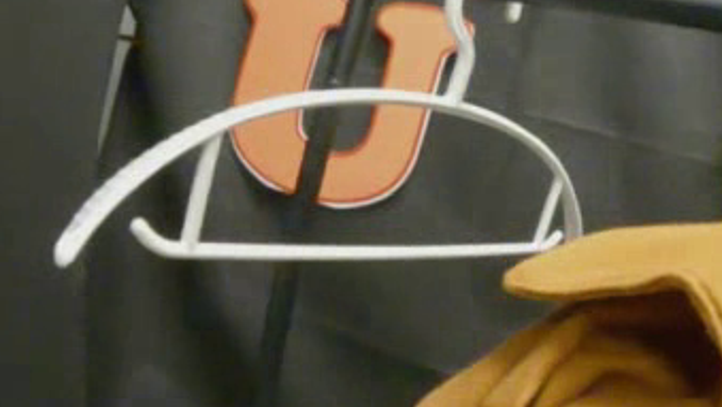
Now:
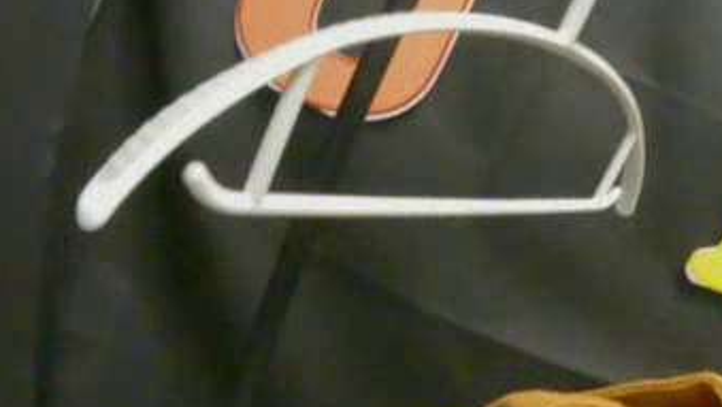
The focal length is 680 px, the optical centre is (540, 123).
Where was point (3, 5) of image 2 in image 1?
[16, 132]
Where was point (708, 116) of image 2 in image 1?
[675, 155]
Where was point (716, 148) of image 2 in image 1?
[688, 184]
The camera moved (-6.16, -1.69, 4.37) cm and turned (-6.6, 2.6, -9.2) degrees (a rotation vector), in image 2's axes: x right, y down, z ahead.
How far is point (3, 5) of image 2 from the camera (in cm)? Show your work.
Same point in image 1: (16, 132)
Lens distortion: too large to triangulate
Depth ≈ 55.5 cm
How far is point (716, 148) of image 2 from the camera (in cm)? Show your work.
Same point in image 1: (688, 184)
Lens distortion: too large to triangulate
Depth ≈ 68.0 cm
